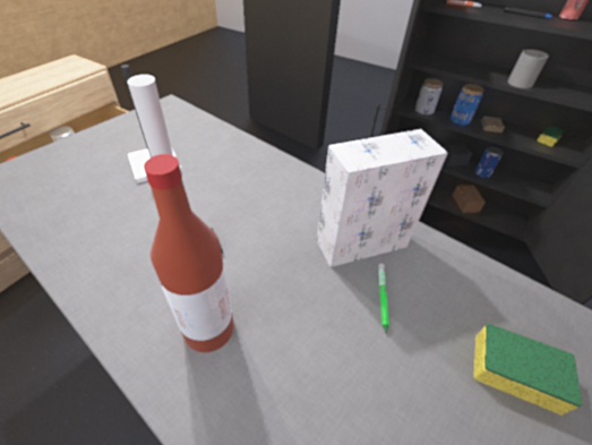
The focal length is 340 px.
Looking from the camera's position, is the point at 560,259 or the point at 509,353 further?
the point at 560,259

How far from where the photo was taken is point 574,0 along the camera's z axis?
1.117 meters

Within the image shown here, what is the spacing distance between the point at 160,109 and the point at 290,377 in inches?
15.16

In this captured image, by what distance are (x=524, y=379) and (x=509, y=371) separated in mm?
17

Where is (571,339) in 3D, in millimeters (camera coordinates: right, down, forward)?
(407, 172, 526)

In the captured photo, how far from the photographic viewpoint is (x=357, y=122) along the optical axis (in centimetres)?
228.0

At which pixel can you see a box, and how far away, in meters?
[375, 194], 0.496 meters

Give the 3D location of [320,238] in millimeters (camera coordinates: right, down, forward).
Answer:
(44, 27, 609)

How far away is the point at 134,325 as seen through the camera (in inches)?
19.78

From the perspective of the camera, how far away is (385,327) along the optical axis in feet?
1.686

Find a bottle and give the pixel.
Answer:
[188, 260]

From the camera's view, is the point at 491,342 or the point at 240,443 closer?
the point at 240,443

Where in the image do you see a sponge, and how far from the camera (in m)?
(526, 369), 0.449 m

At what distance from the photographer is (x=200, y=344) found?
46.2cm

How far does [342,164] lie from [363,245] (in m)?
0.176

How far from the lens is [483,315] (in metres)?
0.546

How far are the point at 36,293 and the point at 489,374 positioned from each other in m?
1.511

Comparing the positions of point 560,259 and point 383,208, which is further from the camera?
point 560,259

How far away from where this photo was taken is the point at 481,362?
46.6cm

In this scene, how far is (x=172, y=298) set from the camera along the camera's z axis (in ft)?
1.257

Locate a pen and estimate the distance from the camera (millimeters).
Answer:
(383,298), 546 millimeters
